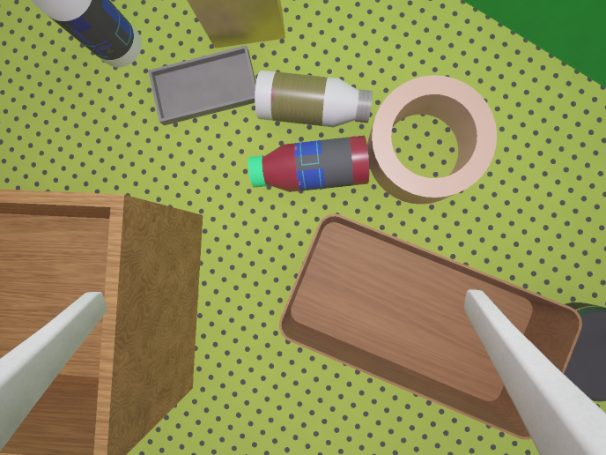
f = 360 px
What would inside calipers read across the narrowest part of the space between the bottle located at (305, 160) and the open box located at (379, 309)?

3.0 centimetres.

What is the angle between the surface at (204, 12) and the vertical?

0 deg.

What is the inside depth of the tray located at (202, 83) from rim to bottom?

0.8 centimetres.

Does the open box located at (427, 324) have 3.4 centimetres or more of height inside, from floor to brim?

Yes.

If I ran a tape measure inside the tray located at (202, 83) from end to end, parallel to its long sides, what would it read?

10.0 centimetres.

